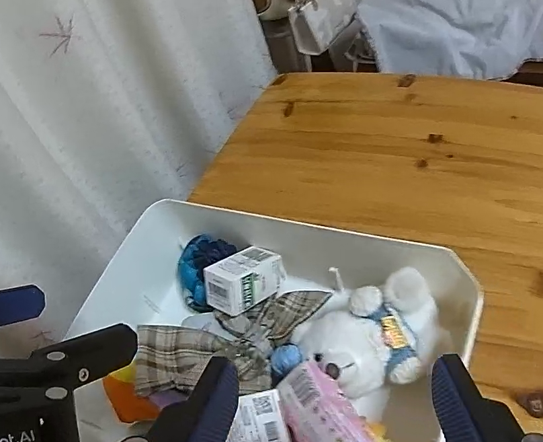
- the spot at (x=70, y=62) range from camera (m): 0.463
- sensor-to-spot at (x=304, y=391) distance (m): 0.237
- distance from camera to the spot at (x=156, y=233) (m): 0.392
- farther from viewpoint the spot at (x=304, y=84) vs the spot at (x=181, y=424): spot at (x=304, y=84)
